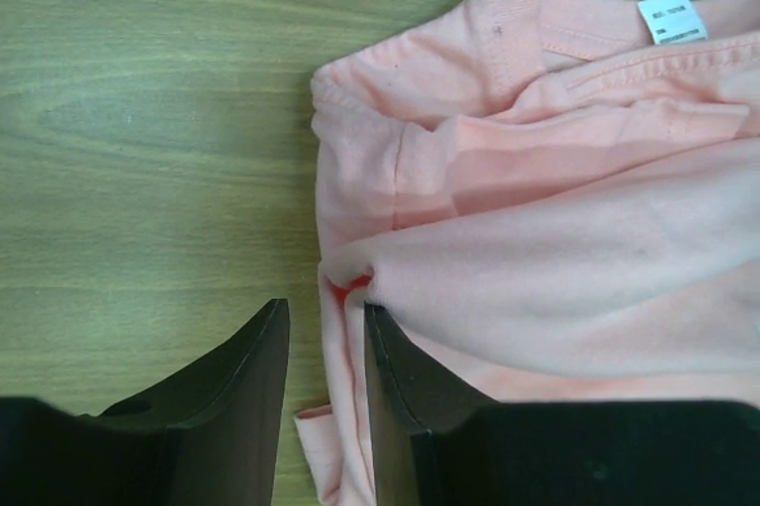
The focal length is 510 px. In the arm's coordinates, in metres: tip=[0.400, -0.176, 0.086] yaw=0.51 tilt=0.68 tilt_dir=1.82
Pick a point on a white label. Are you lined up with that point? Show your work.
White label: pixel (672, 18)
Where the gripper would land, going straight down: (298, 256)
Error right in the picture ≈ 0.157 m
Error up in the picture ≈ 0.097 m
Picture right, in the arm's axes = (cos(yaw), sin(yaw)) = (cos(0.51), sin(0.51)) = (0.873, 0.488)
Picture up, in the arm's axes = (-sin(yaw), cos(yaw)) = (-0.488, 0.873)
Move = error right * picture right + error up * picture up = 0.157 * (0.873, 0.488) + 0.097 * (-0.488, 0.873) = (0.090, 0.161) m
Goal = tip + move = (0.400, -0.176) + (0.090, 0.161) = (0.490, -0.015) m
Length of the move = sqrt(0.090^2 + 0.161^2) = 0.184 m
Lined up (within 0.02 m)? 0.184 >= 0.02, so no
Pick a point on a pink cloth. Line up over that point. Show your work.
Pink cloth: pixel (539, 176)
Where the gripper would land, going straight down: (298, 256)
Error right in the picture ≈ 0.096 m
Error up in the picture ≈ 0.033 m
Picture right, in the arm's axes = (cos(yaw), sin(yaw)) = (cos(0.51), sin(0.51)) = (0.873, 0.488)
Picture up, in the arm's axes = (-sin(yaw), cos(yaw)) = (-0.488, 0.873)
Move = error right * picture right + error up * picture up = 0.096 * (0.873, 0.488) + 0.033 * (-0.488, 0.873) = (0.068, 0.076) m
Goal = tip + move = (0.400, -0.176) + (0.068, 0.076) = (0.468, -0.100) m
Length of the move = sqrt(0.068^2 + 0.076^2) = 0.102 m
Already lined up (within 0.02 m)? 0.102 >= 0.02, so no
